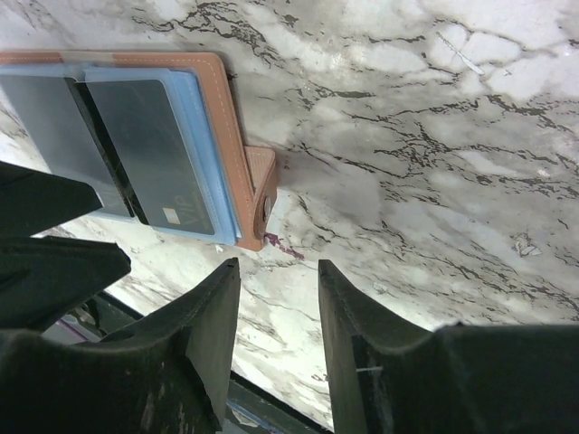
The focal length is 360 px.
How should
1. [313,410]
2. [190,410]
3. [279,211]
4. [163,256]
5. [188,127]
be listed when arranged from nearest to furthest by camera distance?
[190,410] < [188,127] < [279,211] < [163,256] < [313,410]

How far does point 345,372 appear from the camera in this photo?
7.0 centimetres

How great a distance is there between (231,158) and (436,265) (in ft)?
0.336

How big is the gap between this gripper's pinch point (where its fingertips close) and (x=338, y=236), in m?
0.037

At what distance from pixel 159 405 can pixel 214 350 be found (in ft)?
0.124

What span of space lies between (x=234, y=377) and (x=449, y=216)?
0.300 meters

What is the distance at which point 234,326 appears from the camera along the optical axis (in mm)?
129

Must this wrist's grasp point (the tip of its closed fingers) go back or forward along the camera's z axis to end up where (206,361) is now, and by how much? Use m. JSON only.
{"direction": "back", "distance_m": 0.060}

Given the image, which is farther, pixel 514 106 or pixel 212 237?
pixel 212 237

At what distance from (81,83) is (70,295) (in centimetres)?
9.7

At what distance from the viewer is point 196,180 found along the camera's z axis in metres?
0.172

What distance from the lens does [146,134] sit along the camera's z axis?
165mm

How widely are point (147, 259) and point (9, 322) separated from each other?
15.3 cm

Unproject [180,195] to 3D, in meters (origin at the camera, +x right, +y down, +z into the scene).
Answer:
(-0.058, -0.012, 0.184)

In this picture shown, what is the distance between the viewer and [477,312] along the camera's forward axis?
0.161 m

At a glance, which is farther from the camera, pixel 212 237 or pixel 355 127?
pixel 212 237

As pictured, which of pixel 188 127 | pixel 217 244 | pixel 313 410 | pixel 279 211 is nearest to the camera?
pixel 188 127

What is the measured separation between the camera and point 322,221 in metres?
0.170

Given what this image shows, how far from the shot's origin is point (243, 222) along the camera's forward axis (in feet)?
0.599

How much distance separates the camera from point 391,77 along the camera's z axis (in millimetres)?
116

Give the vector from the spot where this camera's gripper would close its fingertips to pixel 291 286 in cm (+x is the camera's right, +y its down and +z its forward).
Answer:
(0.5, 2.0, 6.4)

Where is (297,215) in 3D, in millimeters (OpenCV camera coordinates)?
(2, -2, 175)

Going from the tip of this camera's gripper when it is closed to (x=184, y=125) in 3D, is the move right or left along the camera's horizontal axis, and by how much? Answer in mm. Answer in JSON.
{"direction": "left", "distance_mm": 41}

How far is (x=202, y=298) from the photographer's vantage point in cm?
9.8

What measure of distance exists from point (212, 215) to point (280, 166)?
0.163 ft

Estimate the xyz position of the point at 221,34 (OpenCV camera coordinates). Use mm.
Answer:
(-27, -70, 133)

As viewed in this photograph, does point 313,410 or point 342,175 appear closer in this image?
point 342,175
